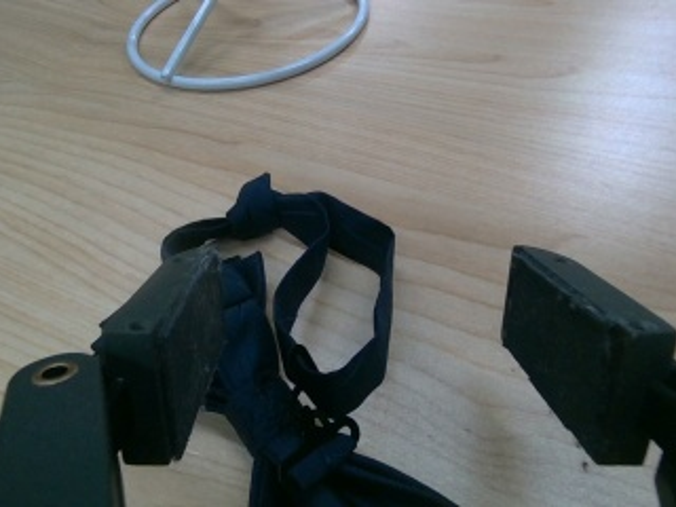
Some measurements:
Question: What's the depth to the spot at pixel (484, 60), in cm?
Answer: 21.5 centimeters or so.

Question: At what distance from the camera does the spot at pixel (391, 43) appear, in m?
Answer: The camera is 0.232 meters from the spot at pixel (391, 43).

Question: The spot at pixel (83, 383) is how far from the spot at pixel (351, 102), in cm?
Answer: approx 17.3 centimeters

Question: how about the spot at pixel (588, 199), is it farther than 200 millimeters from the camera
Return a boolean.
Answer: False

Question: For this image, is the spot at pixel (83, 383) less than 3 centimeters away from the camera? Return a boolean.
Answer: False

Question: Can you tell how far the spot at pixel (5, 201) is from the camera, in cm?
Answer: 19.0 centimeters, roughly.

